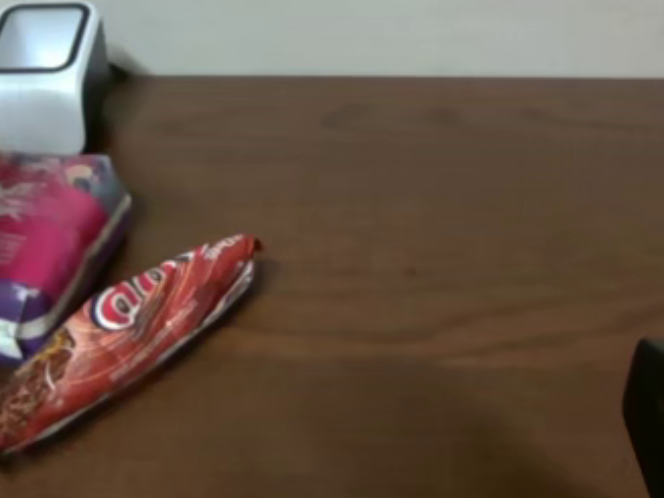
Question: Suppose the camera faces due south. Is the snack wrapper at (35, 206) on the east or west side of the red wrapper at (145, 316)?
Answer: East.

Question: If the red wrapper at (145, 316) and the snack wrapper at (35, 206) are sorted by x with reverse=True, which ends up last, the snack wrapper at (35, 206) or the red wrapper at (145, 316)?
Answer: The snack wrapper.

